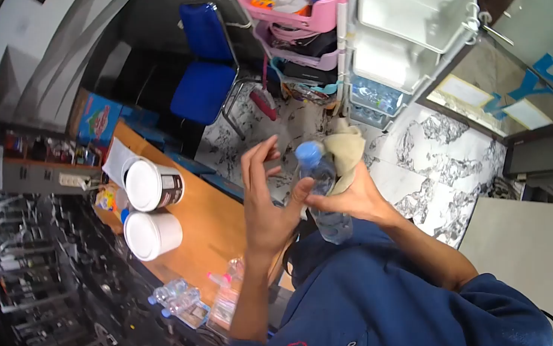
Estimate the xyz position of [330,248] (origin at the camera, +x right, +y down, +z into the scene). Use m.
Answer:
(0.121, 0.177, 0.509)

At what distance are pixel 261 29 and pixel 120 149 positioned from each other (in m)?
1.031

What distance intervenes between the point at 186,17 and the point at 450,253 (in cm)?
168.9

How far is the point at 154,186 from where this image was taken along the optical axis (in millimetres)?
798

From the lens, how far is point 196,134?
6.559 ft

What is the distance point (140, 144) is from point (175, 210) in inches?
17.74

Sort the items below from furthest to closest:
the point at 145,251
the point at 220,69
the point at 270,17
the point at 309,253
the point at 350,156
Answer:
the point at 220,69 → the point at 145,251 → the point at 270,17 → the point at 309,253 → the point at 350,156

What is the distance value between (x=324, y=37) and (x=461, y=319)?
103.1 centimetres

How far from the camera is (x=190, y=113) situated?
1448 millimetres

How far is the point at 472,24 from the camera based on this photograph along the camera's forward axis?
1.020 feet

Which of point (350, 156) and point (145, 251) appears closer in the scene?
point (350, 156)

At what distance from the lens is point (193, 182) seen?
0.948m

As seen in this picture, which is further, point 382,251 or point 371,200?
point 382,251

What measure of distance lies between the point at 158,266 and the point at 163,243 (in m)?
0.349

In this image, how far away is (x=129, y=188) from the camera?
2.716 feet

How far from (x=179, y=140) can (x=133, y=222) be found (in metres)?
1.364

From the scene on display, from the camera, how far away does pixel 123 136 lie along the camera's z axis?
1185 mm

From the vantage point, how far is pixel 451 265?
0.300 metres

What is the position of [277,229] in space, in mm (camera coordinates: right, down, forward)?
(0, 78, 315)

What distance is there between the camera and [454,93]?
996 mm

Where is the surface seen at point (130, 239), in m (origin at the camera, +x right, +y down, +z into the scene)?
(-0.671, 0.297, 0.861)

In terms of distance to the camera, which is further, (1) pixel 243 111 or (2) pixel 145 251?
(1) pixel 243 111

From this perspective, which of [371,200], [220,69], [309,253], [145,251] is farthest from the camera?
[220,69]
